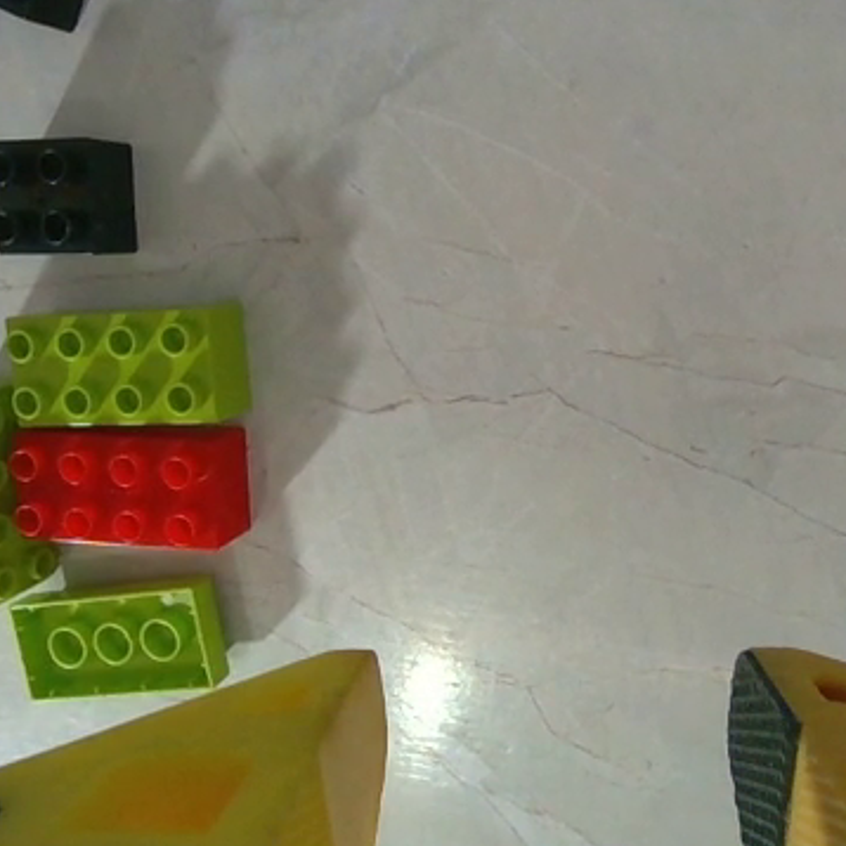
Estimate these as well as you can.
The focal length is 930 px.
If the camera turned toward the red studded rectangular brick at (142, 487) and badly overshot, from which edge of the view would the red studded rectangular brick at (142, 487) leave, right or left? Right.
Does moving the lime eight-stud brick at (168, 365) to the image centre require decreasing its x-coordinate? No.
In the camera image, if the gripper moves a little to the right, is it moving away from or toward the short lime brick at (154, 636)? Away from.
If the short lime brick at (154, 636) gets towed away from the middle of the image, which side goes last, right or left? Right.
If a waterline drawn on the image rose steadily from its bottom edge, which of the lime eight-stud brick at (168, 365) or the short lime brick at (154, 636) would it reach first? The short lime brick.
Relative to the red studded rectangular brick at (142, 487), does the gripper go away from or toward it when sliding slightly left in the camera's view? Toward.
